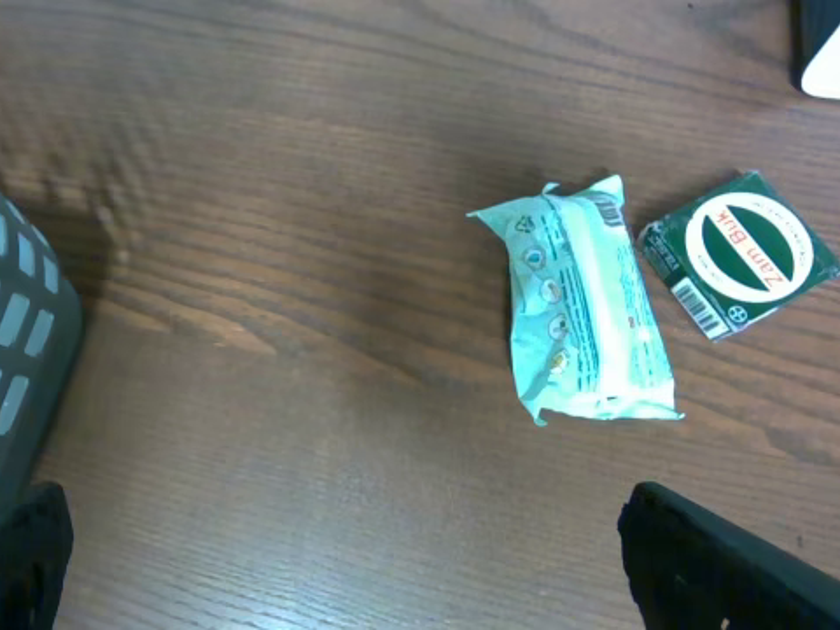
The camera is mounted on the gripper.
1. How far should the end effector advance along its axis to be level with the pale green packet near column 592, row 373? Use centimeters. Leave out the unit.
14.1
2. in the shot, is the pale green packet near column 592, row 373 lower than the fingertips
no
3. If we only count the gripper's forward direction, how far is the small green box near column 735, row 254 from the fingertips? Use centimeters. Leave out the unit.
18.1
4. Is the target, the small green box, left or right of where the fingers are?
right
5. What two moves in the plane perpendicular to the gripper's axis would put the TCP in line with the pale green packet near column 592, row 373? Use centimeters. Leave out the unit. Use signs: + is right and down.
[10.9, 5.9]
